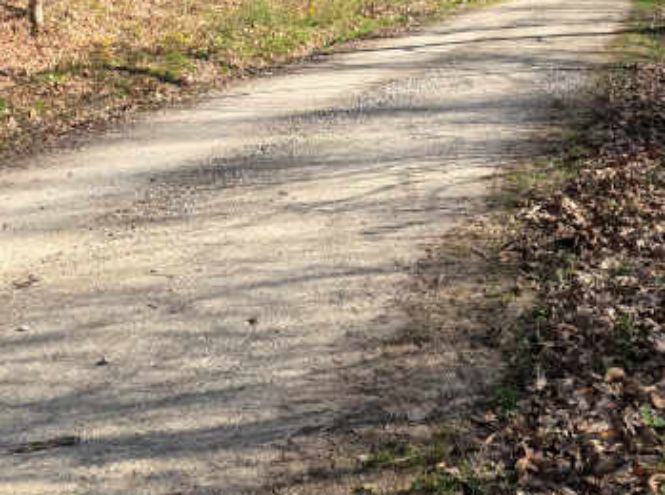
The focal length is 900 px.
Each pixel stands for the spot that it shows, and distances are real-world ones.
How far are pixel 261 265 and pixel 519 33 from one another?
10775 millimetres

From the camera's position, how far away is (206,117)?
1049 cm

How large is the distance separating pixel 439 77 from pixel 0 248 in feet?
21.8

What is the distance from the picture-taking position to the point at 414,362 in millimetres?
4937

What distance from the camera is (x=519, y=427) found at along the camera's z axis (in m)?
4.36

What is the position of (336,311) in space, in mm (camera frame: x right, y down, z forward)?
(27, 377, 5537)

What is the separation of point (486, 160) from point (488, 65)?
15.8 ft

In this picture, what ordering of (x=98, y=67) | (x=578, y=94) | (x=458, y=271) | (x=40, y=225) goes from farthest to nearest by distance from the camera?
(x=98, y=67), (x=578, y=94), (x=40, y=225), (x=458, y=271)

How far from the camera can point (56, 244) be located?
6914mm

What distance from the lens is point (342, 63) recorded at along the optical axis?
44.0ft

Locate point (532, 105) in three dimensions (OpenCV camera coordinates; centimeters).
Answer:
(226, -160, 1001)

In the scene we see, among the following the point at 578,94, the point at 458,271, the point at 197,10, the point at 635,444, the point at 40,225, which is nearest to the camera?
the point at 635,444

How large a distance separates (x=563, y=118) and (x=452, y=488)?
6186mm

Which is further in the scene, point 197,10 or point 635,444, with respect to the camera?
point 197,10

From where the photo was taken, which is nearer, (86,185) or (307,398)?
(307,398)

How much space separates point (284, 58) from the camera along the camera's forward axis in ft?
46.7

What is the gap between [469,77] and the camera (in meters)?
11.7

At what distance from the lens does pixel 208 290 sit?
19.4ft

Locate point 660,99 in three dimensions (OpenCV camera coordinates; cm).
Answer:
(371, -166, 996)

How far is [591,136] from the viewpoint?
863 centimetres

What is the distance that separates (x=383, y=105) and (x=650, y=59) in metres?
4.47

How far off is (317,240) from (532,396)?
241 centimetres

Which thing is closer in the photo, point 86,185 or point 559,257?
point 559,257
